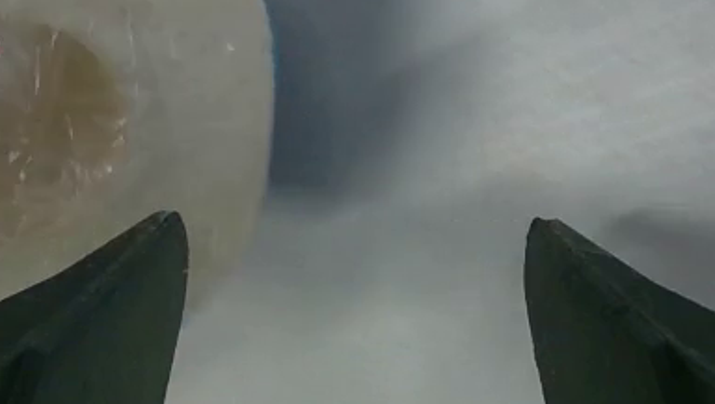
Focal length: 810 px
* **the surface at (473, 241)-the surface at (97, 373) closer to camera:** surface at (97, 373)
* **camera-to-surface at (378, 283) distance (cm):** 20
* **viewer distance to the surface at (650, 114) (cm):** 16
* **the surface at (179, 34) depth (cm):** 15
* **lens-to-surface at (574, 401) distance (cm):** 12
